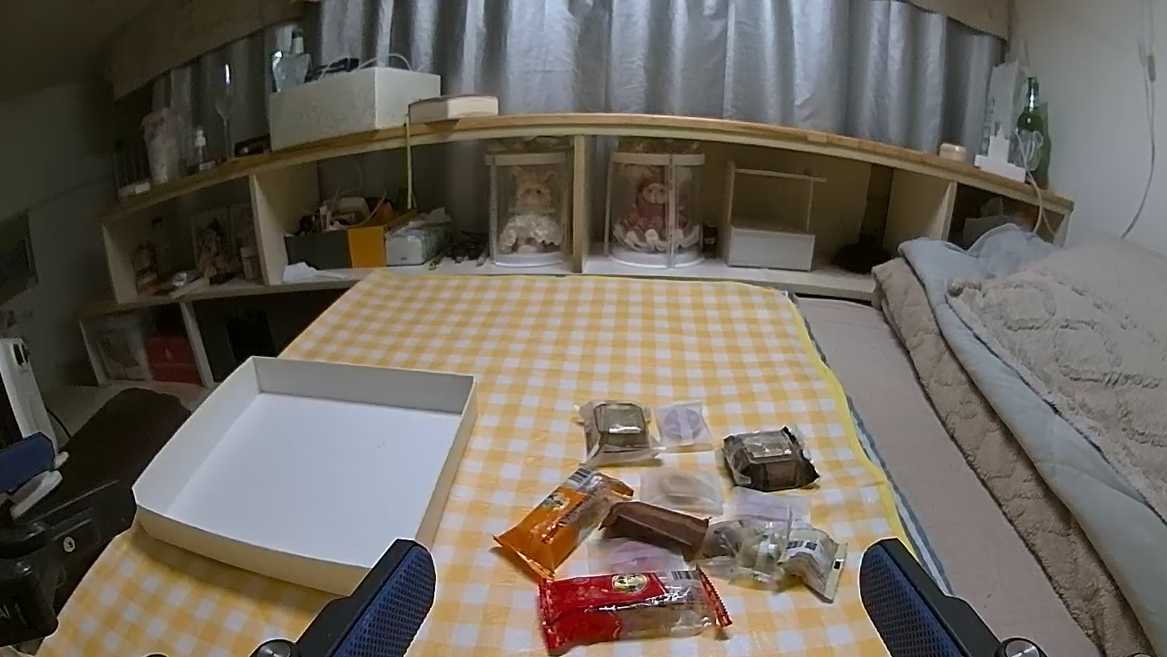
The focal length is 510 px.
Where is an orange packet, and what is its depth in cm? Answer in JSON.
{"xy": [583, 500], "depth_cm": 43.4}
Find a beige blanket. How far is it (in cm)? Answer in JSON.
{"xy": [995, 454], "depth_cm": 51.8}
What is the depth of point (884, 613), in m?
0.096
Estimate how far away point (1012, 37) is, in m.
0.817
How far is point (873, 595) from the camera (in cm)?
10.1
